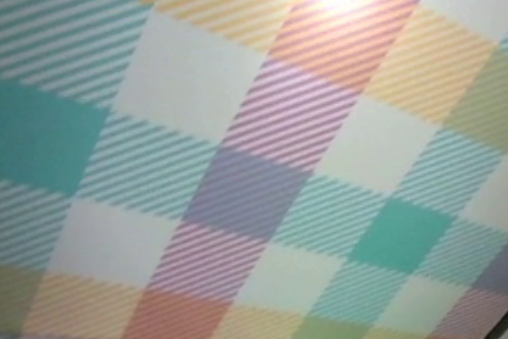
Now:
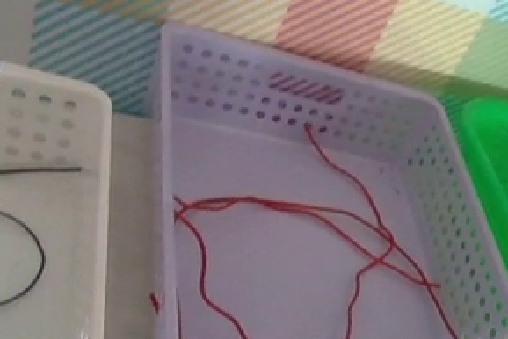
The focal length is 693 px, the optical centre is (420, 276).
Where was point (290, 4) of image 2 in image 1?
[134, 316]
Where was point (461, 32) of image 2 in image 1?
[285, 326]
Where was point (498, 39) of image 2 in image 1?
[319, 329]
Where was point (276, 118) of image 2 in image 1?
out of view
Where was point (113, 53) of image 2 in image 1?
out of view
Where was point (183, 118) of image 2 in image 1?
out of view
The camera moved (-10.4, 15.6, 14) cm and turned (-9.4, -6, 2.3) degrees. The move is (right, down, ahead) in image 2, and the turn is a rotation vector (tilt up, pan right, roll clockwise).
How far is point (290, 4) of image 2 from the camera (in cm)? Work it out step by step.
Same point in image 1: (134, 316)
Lens distortion: small
Without the rotation = (134, 316) rotated by (9.4, 6, -2.3) degrees = (215, 212)
Disparity in y = 212 - 4 = 208 px
Pixels from centre = 212 - 276 = -64 px
Depth = (focal length * move down - pixels from centre * move ahead) / disparity = (693 * 15.6 - (-64) * 14) / 208 = (10810.8 - (-896)) / 208 = 11706.8 / 208 = 56.3 cm
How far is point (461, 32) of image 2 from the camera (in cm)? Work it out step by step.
Same point in image 1: (285, 326)
Lens distortion: small
Without the rotation = (285, 326) rotated by (9.4, 6, -2.3) degrees = (359, 216)
Disparity in y = 216 - 32 = 184 px
Pixels from centre = 216 - 276 = -60 px
Depth = (focal length * move down - pixels from centre * move ahead) / disparity = (693 * 15.6 - (-60) * 14) / 184 = (10810.8 - (-840)) / 184 = 11650.8 / 184 = 63.3 cm
